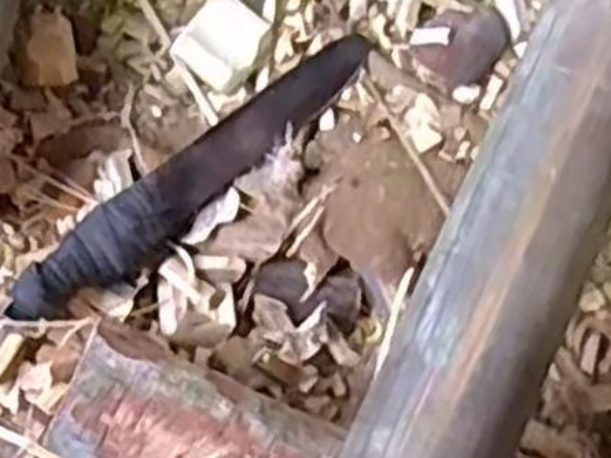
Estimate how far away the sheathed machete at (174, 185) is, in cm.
57.4
